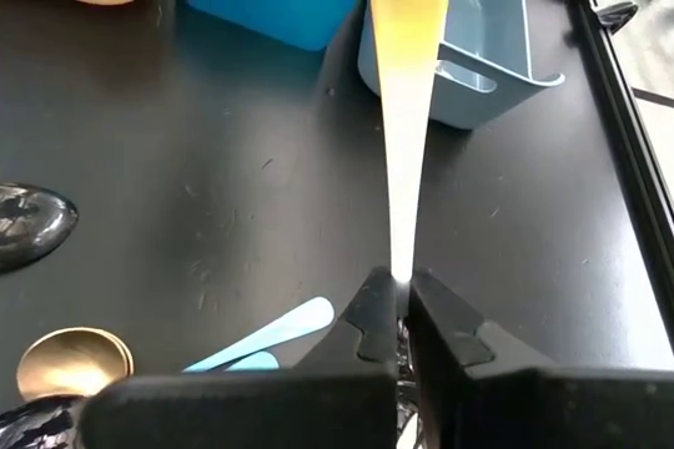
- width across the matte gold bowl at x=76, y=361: 2.8 cm
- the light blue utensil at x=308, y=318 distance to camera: 23.6 cm
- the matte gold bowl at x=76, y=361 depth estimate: 17.7 cm
